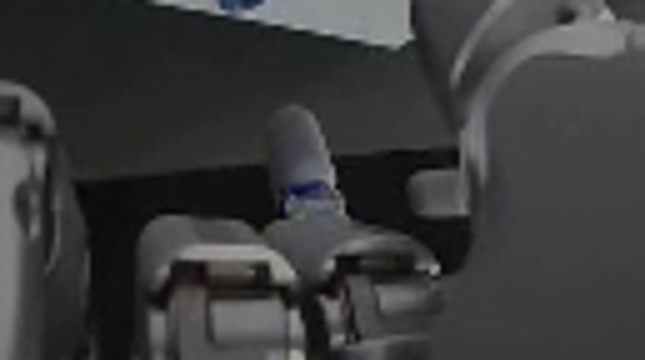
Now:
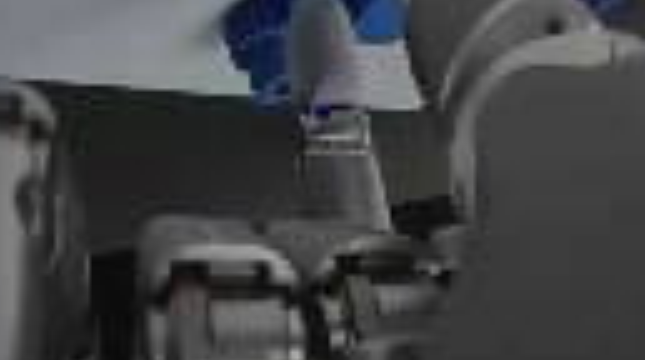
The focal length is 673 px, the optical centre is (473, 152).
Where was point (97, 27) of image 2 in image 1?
out of view
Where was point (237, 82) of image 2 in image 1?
out of view
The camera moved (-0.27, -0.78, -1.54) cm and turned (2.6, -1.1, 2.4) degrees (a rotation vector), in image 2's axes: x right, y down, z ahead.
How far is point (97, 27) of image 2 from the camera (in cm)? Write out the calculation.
In image 1: out of view, so can't triangulate
Estimated depth ≈ 14.4 cm
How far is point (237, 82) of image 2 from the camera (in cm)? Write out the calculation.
In image 1: out of view, so can't triangulate
Estimated depth ≈ 20.8 cm
